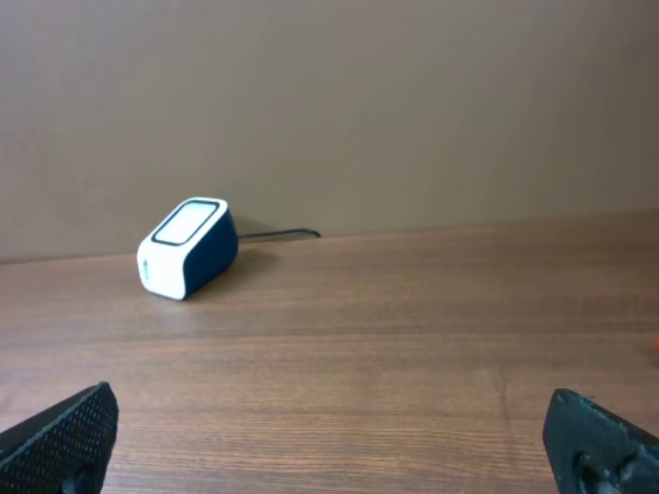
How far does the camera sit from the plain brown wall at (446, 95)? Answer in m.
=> 0.538m.
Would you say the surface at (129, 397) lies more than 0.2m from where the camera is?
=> Yes.
